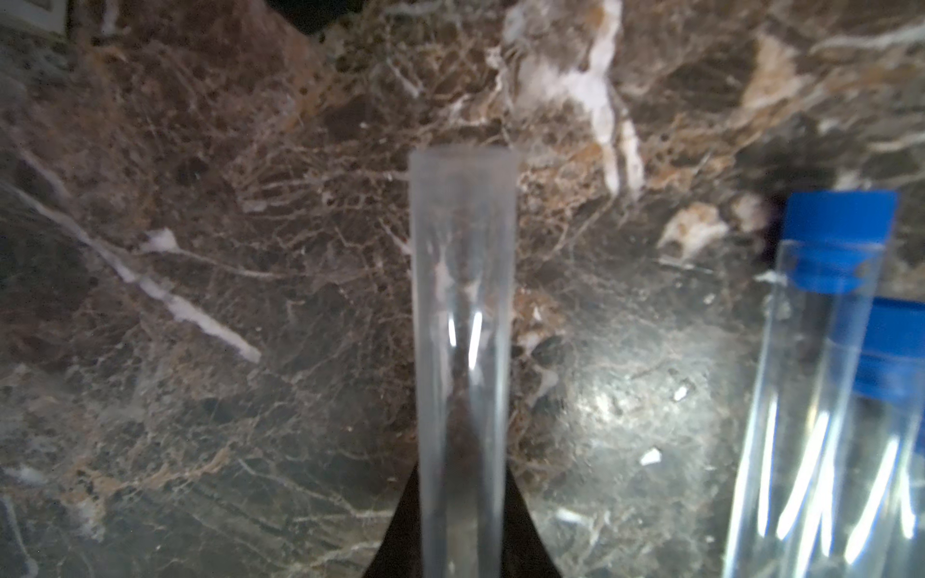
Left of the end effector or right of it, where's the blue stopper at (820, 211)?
Easy: right.
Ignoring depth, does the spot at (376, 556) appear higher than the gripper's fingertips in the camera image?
No.
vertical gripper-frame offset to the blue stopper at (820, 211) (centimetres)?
Should be 6.9 cm up.
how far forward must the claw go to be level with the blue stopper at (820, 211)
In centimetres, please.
Still 0.6 cm.
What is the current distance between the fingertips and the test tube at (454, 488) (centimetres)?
I'd put it at 2.0 cm.
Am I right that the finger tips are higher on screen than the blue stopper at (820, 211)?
No.
